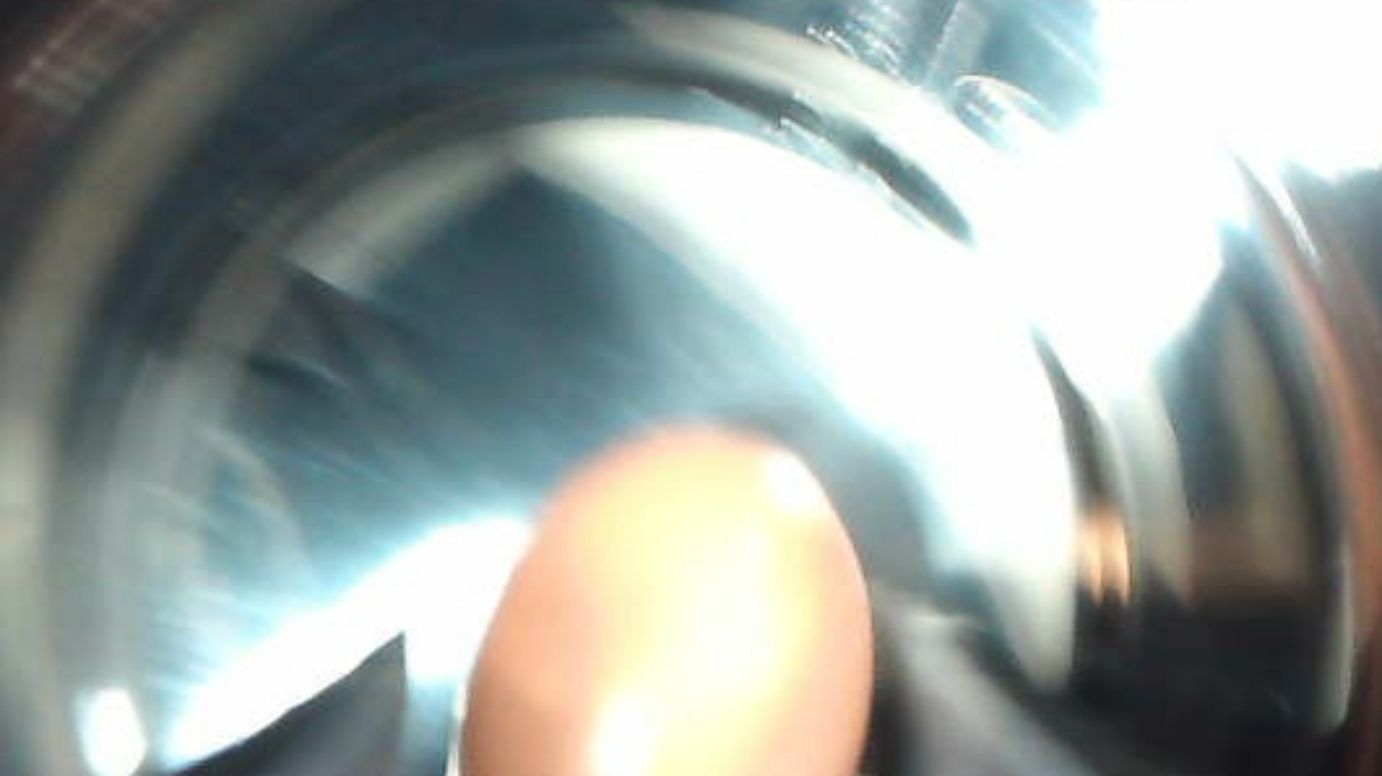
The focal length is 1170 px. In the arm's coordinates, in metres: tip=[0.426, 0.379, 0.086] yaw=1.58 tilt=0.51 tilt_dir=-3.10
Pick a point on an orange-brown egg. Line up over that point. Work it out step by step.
Orange-brown egg: at (667, 706)
Going straight down, the gripper lands at: (685, 642)
Offset right in the image ≈ -0.002 m
Offset up in the image ≈ -0.006 m
Image right, in the arm's axes = (cos(yaw), sin(yaw)) = (cos(1.58), sin(1.58)) = (-0.009, 1.000)
Image up, in the arm's axes = (-sin(yaw), cos(yaw)) = (-1.000, -0.009)
Move = offset right * image right + offset up * image up = -0.002 * (-0.009, 1.000) + (-0.006) * (-1.000, -0.009) = (0.006, -0.002) m
New position = tip + move = (0.426, 0.379) + (0.006, -0.002) = (0.432, 0.377) m
Length of the move = sqrt(0.006^2 + (-0.002)^2) = 0.006 m
Lined up already (within 0.02 m)? 0.006 < 0.02, so yes
